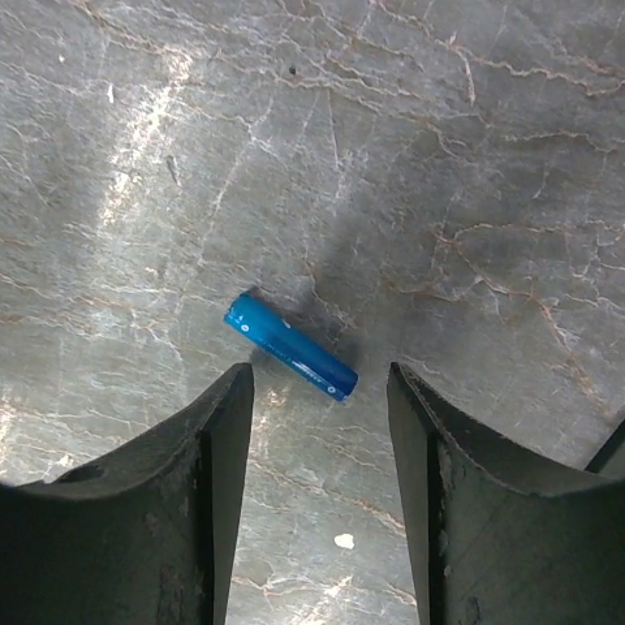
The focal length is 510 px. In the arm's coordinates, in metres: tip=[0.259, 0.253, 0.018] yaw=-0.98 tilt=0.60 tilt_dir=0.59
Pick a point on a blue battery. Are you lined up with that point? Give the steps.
Blue battery: pixel (248, 315)
Where the gripper would land, going straight down: (318, 375)
Gap right in the picture ≈ -0.019 m
Gap up in the picture ≈ 0.019 m
Picture right, in the arm's axes = (cos(yaw), sin(yaw)) = (cos(-0.98), sin(-0.98)) = (0.557, -0.830)
Picture up, in the arm's axes = (-sin(yaw), cos(yaw)) = (0.830, 0.557)
Move = gap right × picture right + gap up × picture up = -0.019 × (0.557, -0.830) + 0.019 × (0.830, 0.557) = (0.005, 0.026) m
Goal = tip + move = (0.259, 0.253) + (0.005, 0.026) = (0.264, 0.279) m
Distance to move = √(0.005² + 0.026²) = 0.026 m
Lined up (within 0.02 m)? 0.026 ≥ 0.02, so no
